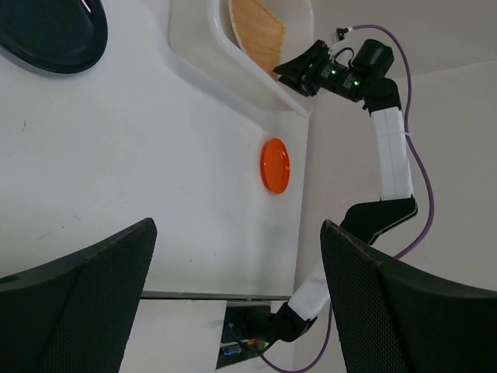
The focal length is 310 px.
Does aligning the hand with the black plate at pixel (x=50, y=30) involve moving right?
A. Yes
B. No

B

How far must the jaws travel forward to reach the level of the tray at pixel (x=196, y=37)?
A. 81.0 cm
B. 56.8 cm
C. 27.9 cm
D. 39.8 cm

D

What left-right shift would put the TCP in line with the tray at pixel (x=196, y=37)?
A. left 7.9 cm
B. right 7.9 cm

A

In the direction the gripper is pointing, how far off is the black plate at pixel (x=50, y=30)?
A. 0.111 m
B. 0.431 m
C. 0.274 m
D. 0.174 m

C

